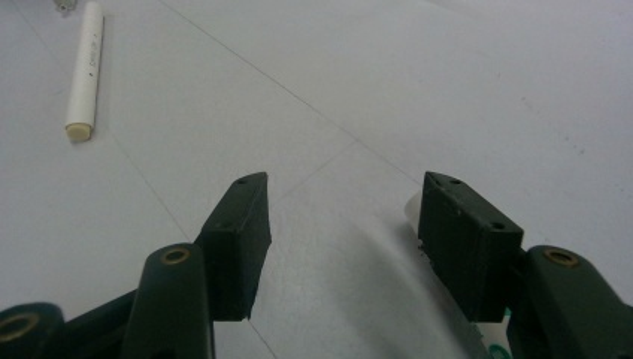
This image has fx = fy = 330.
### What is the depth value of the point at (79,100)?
Approx. 18.1 cm

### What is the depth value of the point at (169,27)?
Approx. 24.4 cm

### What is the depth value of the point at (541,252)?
Approx. 6.7 cm

